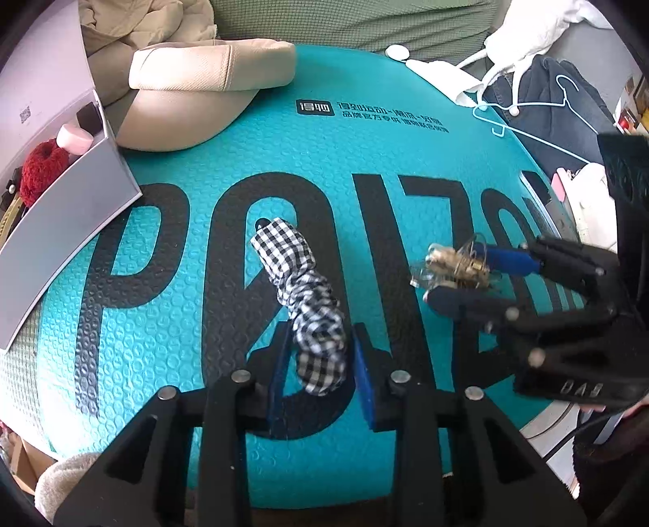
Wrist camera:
(1) camera to the spot at (512, 380) longer than camera to the spot at (300, 455)? Answer yes or no.
Solution: yes
(2) Check whether the distance from the camera to the teal mat located at (170, 357) exceeds 0.23 m. Answer yes or no.
Solution: no
(3) Give me the range from the camera to the spot at (344, 232). (Unit: metres) Roughly is fine. Tell me briefly.
Solution: 0.16 m.
(4) Looking at this photo, what's the depth of the spot at (164, 262) in metres? Roughly is fine. Tell me briefly.
Solution: 0.14 m, roughly.
(5) From the camera, how far is the spot at (420, 308) in metres? Roughly is fine. Tell me briefly.
Solution: Depth: 0.14 m.
(6) Please compute the straight-line distance between the spot at (300, 455) and the teal mat located at (170, 357). (Unit: metres) Roughly is fine. Tell me briefly.
Solution: It's about 0.08 m.
(7) What's the range from the camera to the spot at (145, 244) in metres? Roughly is fine. Tell me briefly.
Solution: Roughly 0.14 m from the viewpoint.
(8) How far does the spot at (125, 263) lie from the point of view of this shot in metres? Roughly is fine. Tell me briefly.
Solution: The spot at (125, 263) sits about 0.13 m away.
